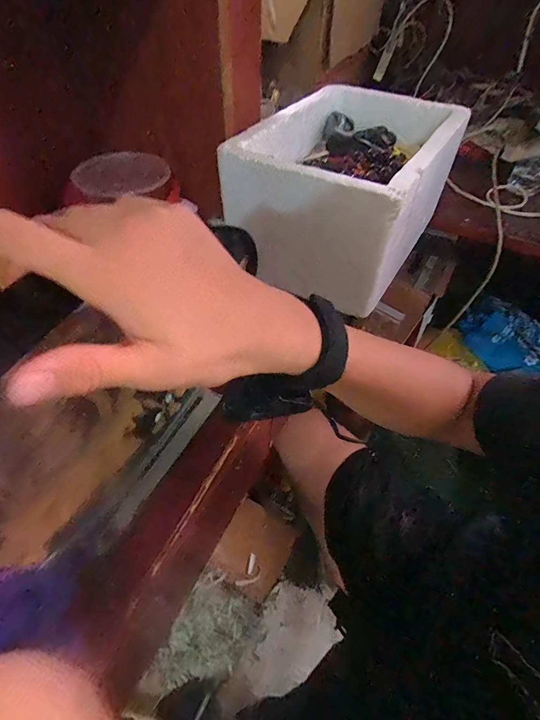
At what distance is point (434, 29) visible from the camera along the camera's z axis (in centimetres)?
76.6

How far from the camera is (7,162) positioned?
0.589m

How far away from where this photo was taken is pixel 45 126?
0.569 m

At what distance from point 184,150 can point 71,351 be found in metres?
0.524

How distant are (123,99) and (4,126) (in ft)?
0.626

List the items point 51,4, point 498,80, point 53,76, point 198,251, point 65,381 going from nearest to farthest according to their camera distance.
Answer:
point 65,381
point 198,251
point 51,4
point 53,76
point 498,80

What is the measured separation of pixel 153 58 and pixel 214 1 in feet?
0.360

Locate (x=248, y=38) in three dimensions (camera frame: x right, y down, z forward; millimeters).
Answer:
(-29, -431, 499)

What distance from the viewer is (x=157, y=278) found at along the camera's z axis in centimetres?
18.7

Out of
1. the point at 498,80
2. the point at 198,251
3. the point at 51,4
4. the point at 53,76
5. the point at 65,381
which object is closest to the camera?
the point at 65,381

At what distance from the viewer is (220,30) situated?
44.3cm

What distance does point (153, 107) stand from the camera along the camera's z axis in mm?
535

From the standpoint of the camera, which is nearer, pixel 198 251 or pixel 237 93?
pixel 198 251

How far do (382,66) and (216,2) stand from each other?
62.5 centimetres

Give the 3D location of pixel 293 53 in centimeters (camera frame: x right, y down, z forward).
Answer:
(4.9, -63.1, 76.6)

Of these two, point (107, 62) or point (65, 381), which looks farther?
point (107, 62)

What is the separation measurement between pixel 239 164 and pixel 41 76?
0.346 metres

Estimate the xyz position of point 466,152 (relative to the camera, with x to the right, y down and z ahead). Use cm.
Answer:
(41.9, -44.4, 79.6)

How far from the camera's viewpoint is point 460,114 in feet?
1.712

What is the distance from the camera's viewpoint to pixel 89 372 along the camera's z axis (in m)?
0.157

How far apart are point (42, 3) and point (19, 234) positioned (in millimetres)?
530

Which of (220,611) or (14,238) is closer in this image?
(14,238)

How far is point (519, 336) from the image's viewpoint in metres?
0.942
